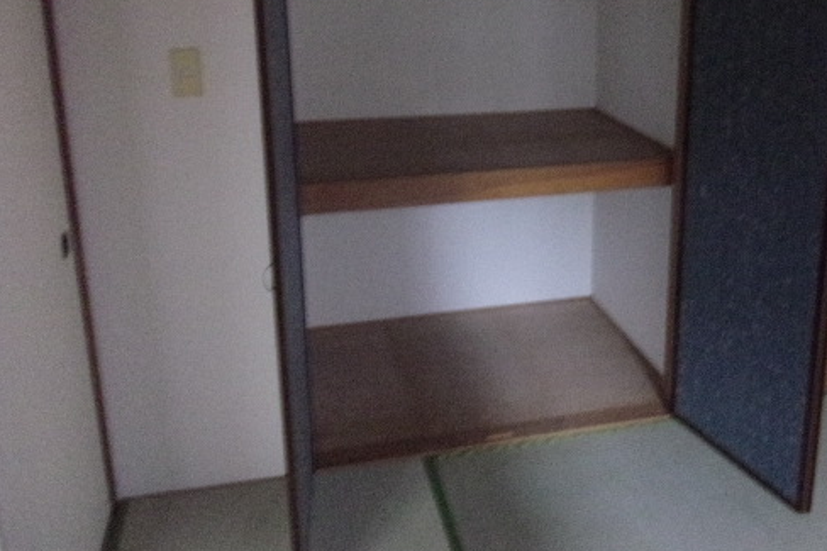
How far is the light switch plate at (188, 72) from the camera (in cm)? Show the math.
Edges: (186, 46), (186, 98)
True span ≈ 12.8 cm
Apparent span = 98 - 46 = 52 px
Focal length ≈ 880 px
Distance = focal length · true span / apparent span = 880 · 12.8 / 52 = 216.6 cm
